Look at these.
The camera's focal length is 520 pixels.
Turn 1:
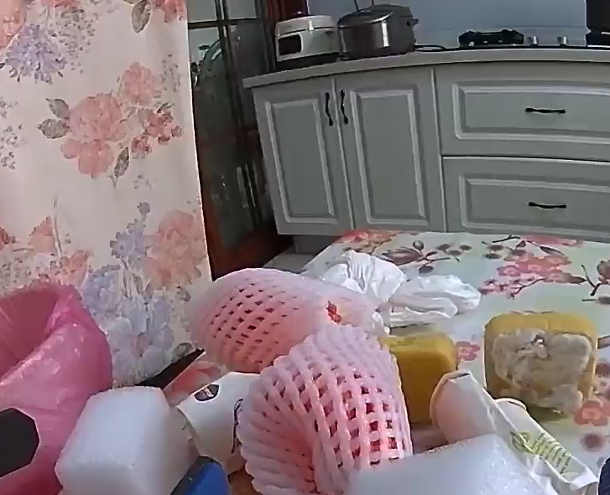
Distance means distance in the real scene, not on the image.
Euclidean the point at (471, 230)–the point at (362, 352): 1631 millimetres
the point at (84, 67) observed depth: 617 millimetres
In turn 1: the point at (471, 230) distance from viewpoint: 1770 millimetres
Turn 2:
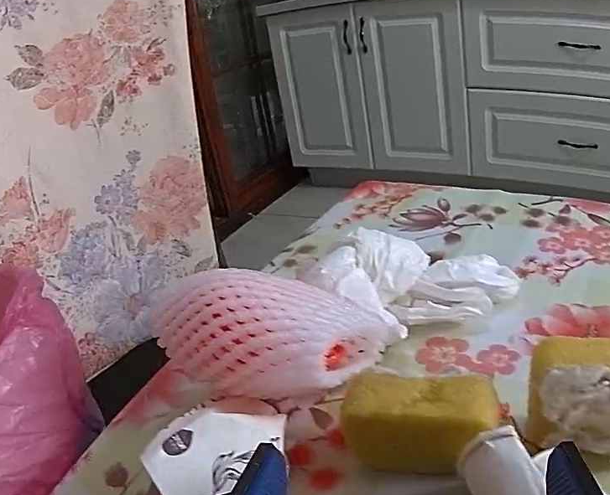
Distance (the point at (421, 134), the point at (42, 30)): 1437 millimetres
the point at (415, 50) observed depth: 1607 millimetres
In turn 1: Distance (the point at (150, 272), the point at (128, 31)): 350 millimetres
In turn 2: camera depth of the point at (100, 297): 611 millimetres
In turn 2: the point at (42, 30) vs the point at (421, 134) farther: The point at (421, 134)
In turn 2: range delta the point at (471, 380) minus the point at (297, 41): -1638 millimetres
